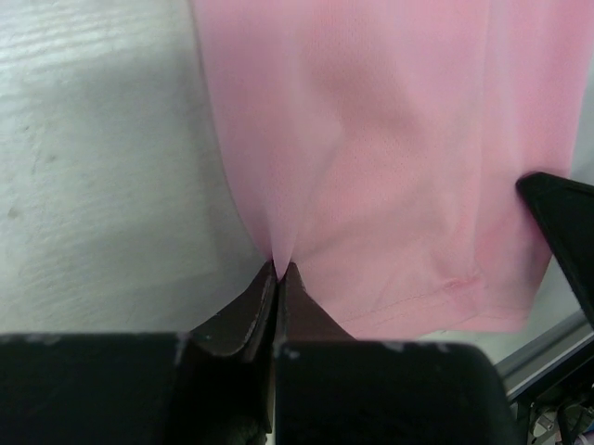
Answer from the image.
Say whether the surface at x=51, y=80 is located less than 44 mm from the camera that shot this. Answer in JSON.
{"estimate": false}
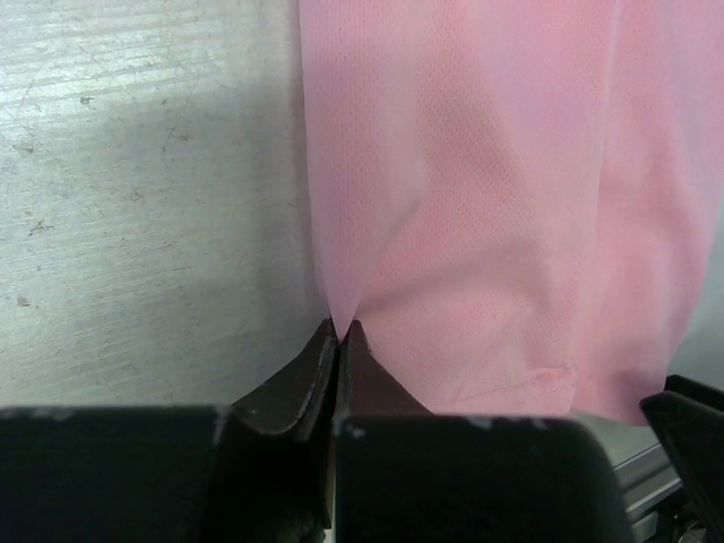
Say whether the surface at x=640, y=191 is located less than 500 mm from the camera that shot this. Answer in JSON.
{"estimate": true}
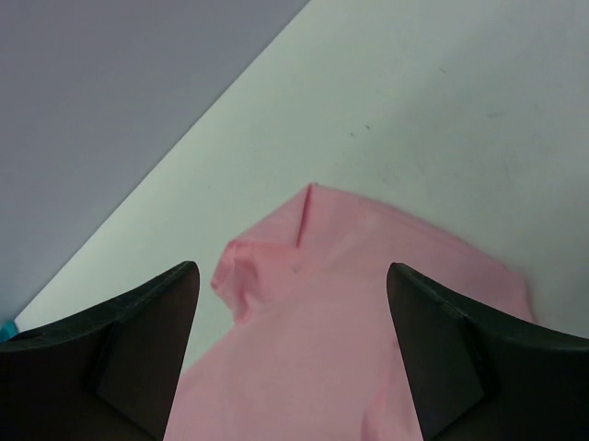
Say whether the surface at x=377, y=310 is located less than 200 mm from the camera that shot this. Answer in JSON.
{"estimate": false}
